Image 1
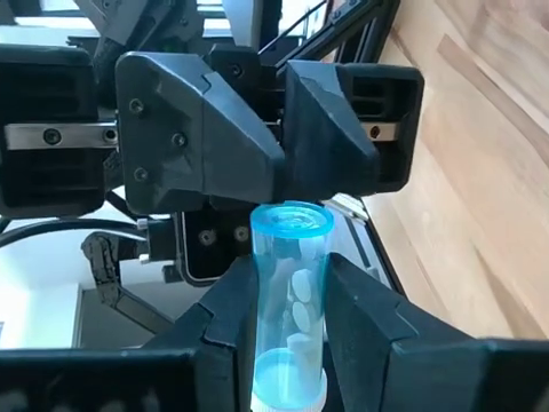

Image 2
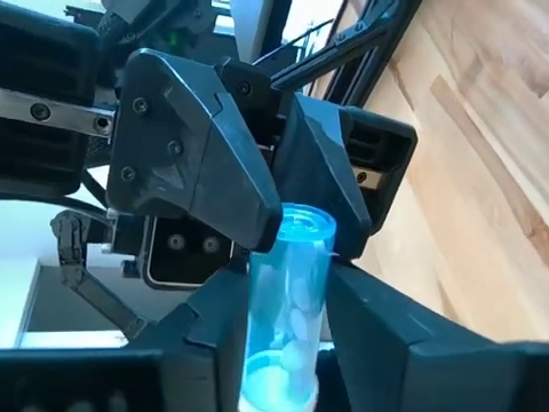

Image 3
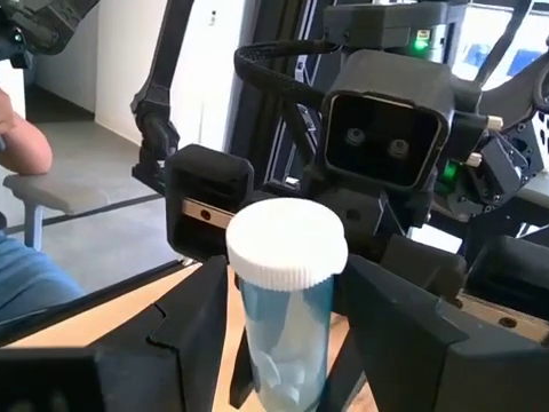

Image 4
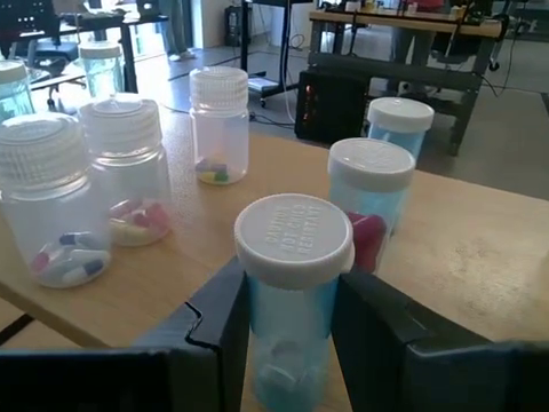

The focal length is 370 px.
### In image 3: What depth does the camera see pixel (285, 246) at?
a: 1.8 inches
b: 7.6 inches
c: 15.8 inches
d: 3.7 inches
d: 3.7 inches

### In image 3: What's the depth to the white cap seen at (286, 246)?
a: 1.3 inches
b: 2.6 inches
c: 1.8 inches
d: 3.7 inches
d: 3.7 inches

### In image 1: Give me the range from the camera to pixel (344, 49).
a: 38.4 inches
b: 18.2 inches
b: 18.2 inches

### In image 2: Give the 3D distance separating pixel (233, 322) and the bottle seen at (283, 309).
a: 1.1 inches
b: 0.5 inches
a: 1.1 inches

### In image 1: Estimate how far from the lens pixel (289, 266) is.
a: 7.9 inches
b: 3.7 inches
b: 3.7 inches

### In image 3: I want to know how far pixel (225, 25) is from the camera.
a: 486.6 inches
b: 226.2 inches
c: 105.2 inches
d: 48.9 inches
c: 105.2 inches

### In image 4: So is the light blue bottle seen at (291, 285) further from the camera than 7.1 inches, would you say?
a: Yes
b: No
b: No

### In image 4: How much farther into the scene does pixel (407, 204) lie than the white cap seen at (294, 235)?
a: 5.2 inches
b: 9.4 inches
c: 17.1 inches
a: 5.2 inches

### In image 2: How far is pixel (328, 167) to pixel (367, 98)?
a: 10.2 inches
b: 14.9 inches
b: 14.9 inches

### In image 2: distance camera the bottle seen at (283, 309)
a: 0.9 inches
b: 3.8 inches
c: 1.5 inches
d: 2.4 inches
b: 3.8 inches

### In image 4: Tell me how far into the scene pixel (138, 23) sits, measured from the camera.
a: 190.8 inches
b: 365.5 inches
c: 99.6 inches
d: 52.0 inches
c: 99.6 inches

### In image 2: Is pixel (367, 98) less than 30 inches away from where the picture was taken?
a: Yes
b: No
a: Yes

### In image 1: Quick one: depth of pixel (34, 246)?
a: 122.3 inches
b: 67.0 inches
a: 122.3 inches

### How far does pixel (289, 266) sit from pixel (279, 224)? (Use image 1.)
0.5 inches

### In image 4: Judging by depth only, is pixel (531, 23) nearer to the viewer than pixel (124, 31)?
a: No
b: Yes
a: No

